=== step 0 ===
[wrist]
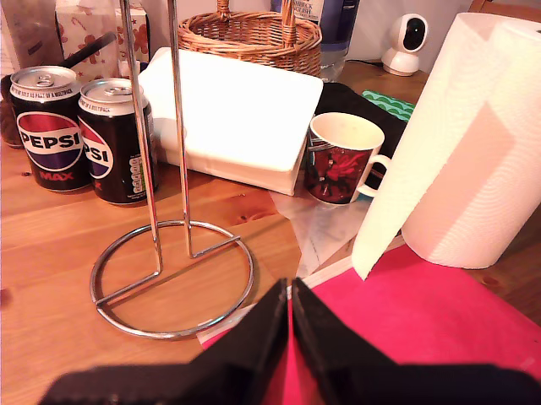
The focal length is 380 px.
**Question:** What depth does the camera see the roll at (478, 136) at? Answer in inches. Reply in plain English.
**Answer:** The depth is 12.3 inches.

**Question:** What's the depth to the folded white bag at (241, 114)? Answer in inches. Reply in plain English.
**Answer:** Depth: 16.7 inches.

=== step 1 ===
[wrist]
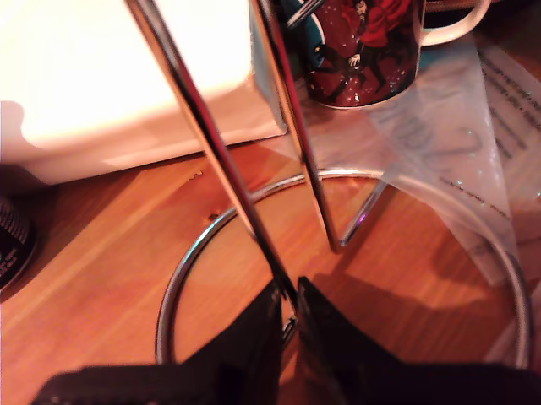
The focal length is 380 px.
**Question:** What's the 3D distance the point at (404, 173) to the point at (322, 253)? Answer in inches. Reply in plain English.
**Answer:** 2.3 inches or so.

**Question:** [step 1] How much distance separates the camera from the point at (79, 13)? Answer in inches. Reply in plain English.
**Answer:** It's roughly 8.5 inches from the lens.

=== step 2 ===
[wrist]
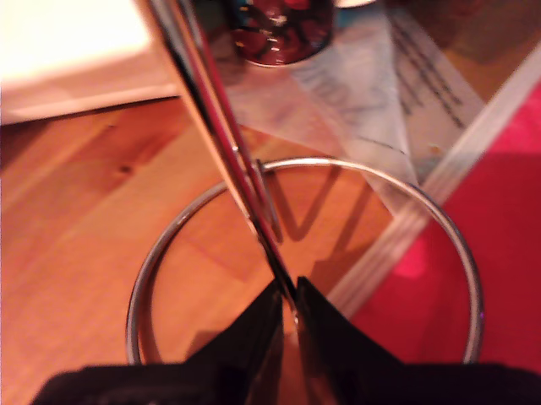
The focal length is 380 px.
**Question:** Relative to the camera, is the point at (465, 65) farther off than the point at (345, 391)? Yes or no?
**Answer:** Yes.

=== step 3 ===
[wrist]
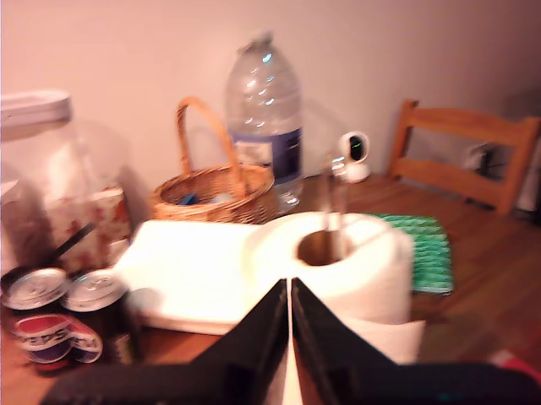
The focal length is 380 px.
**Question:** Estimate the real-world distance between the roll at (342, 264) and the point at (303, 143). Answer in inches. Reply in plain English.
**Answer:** They're about 28.4 inches apart.

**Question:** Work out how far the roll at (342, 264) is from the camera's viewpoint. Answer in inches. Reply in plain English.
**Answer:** About 9.1 inches.

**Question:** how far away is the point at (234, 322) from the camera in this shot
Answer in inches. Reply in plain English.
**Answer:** Around 17.1 inches.

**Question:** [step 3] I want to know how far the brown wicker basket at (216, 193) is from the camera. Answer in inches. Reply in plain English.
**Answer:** Roughly 29.2 inches.

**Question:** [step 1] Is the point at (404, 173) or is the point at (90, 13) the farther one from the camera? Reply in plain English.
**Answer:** The point at (90, 13) is further away.

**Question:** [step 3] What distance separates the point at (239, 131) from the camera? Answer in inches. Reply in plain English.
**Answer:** Its depth is about 28.5 inches.

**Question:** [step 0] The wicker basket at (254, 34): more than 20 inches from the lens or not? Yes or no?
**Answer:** Yes.

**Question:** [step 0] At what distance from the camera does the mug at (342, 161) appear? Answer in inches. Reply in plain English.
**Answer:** Depth: 15.9 inches.

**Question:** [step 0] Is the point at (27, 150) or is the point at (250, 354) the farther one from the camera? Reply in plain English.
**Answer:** It's the point at (27, 150).

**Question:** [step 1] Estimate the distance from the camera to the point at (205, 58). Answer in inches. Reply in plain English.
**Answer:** Approximately 6.9 inches.

